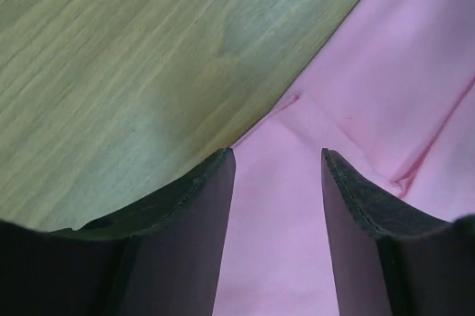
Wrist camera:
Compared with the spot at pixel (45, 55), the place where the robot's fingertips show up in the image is lower.
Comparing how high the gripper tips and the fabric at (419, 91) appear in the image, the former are lower.
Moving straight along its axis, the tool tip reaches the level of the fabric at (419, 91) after 8.7 cm.
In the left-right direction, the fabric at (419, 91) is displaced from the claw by 9.5 cm to the right.
